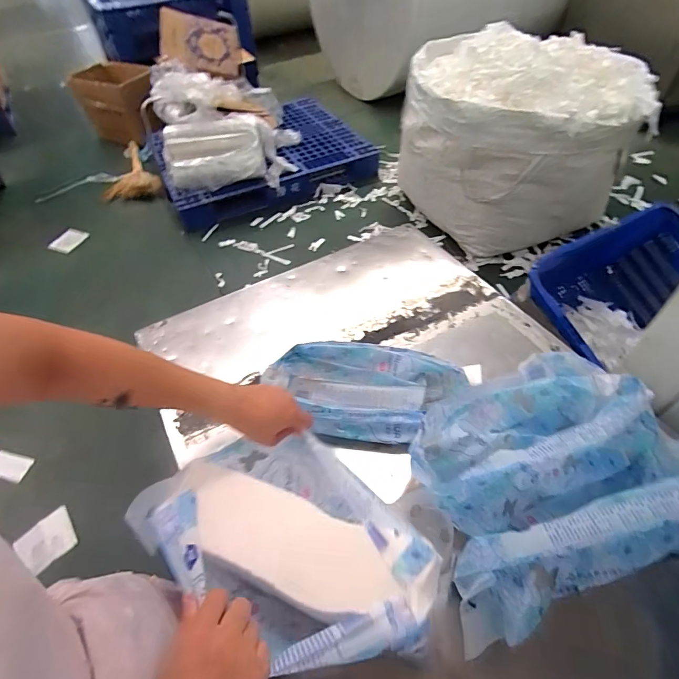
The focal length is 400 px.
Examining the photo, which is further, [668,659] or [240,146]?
[240,146]

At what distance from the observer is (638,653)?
50.6 cm

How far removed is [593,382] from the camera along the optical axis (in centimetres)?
60.3

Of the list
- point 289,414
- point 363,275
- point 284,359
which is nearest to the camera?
point 289,414

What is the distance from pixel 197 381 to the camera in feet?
1.51

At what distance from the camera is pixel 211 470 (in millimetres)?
478

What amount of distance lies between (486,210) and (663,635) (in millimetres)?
1760

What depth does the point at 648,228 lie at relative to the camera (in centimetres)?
153.5

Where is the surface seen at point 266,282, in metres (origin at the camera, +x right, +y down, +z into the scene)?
(-0.169, -0.133, 0.938)

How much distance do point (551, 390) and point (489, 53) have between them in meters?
1.86

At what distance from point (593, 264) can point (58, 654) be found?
2020 mm

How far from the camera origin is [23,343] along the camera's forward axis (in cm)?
37.2

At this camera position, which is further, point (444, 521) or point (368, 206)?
point (368, 206)

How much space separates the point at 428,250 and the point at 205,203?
178.0 centimetres

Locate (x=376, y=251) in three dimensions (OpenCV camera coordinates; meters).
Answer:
(0.090, -0.217, 0.995)

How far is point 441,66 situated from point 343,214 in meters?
0.90

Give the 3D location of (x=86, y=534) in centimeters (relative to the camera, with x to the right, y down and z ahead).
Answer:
(-38.4, 29.6, 61.2)

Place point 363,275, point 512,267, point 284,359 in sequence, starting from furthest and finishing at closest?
point 512,267
point 363,275
point 284,359

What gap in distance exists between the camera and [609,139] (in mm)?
1759

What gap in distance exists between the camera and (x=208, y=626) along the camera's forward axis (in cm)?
33.8

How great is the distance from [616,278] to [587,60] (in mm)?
1055

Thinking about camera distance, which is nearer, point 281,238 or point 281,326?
point 281,326

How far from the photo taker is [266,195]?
248.1 centimetres
